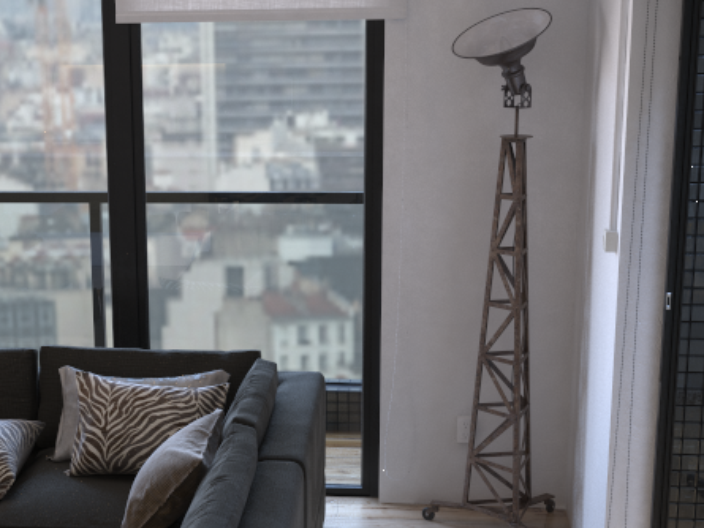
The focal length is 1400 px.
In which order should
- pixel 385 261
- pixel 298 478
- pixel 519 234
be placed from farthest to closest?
pixel 385 261
pixel 519 234
pixel 298 478

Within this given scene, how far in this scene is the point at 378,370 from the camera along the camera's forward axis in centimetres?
528

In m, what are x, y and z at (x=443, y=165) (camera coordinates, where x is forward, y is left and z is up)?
(5.08, -0.32, 0.35)

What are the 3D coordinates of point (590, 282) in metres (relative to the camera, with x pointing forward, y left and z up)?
(4.71, -0.78, -0.06)

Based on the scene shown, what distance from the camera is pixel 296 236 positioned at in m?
5.23

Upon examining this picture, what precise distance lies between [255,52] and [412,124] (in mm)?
623

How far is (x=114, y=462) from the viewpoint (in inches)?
172

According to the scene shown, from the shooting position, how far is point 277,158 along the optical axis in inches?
204

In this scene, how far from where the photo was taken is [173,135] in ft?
17.0

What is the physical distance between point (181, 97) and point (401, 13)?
852 mm

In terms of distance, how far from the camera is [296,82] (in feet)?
16.8

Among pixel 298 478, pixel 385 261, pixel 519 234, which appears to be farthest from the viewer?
pixel 385 261

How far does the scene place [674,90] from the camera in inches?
158

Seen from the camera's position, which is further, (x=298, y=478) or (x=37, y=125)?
(x=37, y=125)

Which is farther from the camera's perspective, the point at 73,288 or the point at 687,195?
the point at 73,288

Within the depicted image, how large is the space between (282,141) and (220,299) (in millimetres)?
640

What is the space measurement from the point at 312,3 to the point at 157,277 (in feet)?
3.83

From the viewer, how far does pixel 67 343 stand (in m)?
5.34

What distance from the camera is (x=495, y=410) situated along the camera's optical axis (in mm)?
5239

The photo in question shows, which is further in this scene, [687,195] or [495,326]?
[495,326]

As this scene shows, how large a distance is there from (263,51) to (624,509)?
6.77 feet

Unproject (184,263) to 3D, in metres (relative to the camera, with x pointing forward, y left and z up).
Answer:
(5.26, 0.63, 0.00)

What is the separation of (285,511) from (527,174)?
6.25ft
